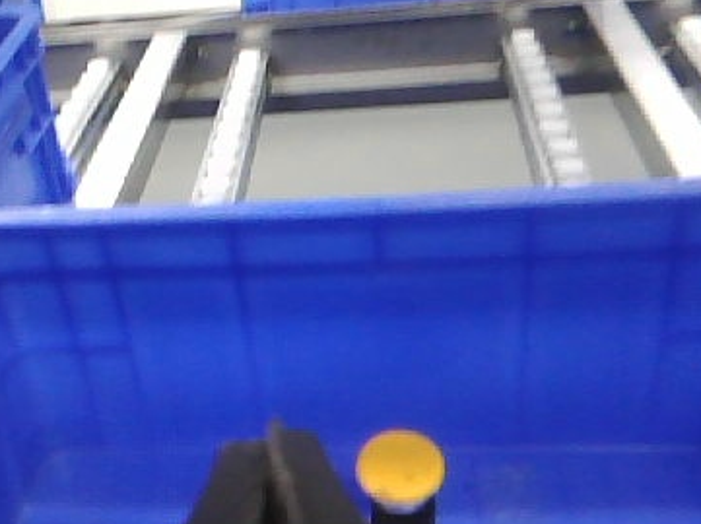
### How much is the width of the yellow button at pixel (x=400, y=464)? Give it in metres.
0.04

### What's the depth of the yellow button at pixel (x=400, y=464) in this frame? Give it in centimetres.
41

